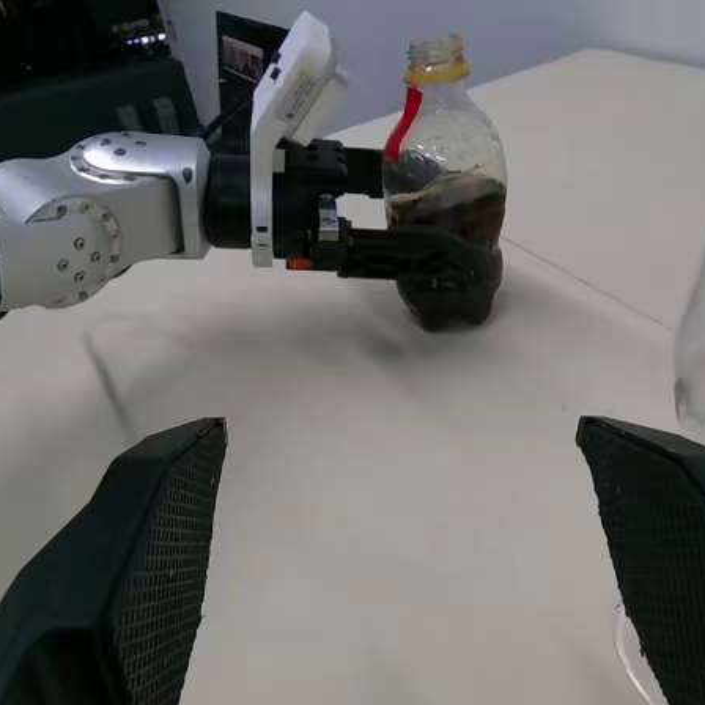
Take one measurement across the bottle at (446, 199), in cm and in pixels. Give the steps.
Actual size ~ 14.8 cm
Endpoints: (428, 39), (461, 320)
Size in pixels = sqrt((461 - 428)**2 + (320 - 39)**2) = 283 px
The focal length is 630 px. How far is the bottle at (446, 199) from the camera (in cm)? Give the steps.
Depth = focal length * actual size / size in pixels = 630 * 14.8 / 283 = 32.9 cm
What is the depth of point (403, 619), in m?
0.237
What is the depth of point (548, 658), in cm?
21.8
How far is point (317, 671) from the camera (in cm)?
22.6
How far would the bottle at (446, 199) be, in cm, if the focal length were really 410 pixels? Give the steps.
Depth = focal length * actual size / size in pixels = 410 * 14.8 / 283 = 21.4 cm
